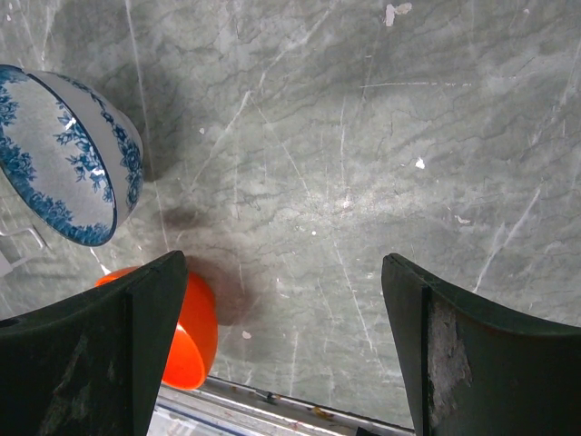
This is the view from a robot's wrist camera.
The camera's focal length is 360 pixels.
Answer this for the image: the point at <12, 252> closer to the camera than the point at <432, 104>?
nope
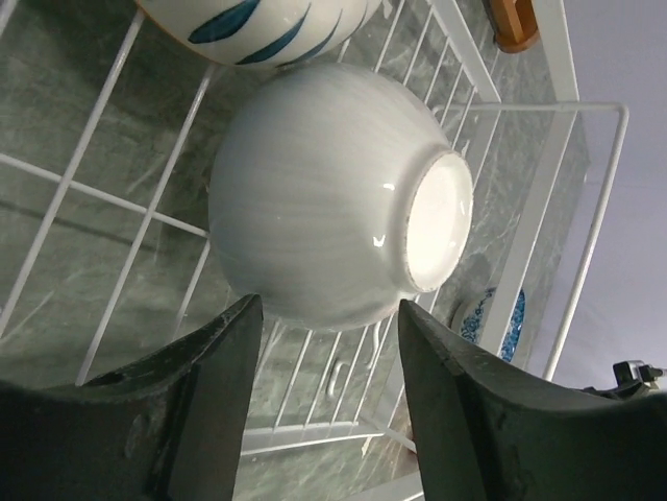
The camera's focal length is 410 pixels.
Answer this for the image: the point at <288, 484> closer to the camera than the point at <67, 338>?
nope
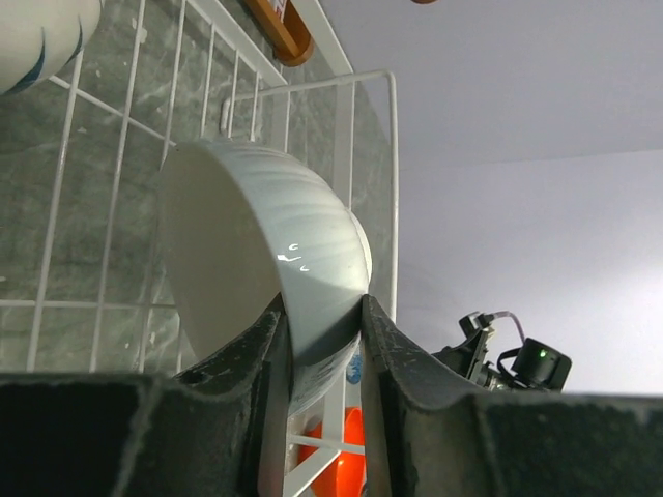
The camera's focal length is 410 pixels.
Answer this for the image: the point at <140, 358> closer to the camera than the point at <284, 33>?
yep
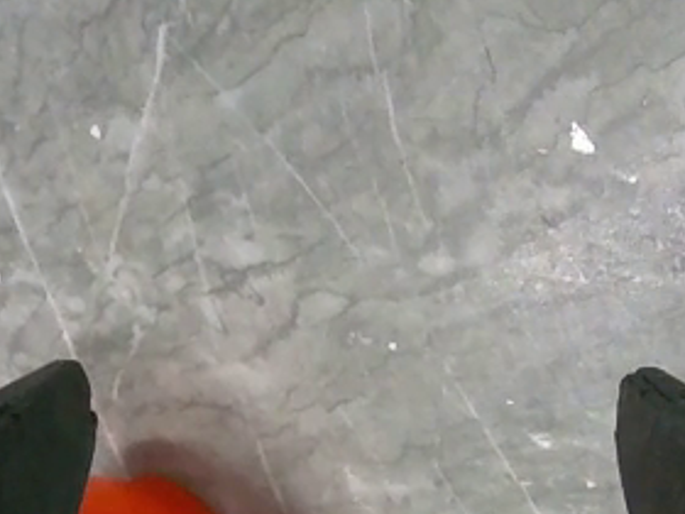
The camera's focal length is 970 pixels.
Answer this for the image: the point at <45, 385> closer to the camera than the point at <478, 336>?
yep
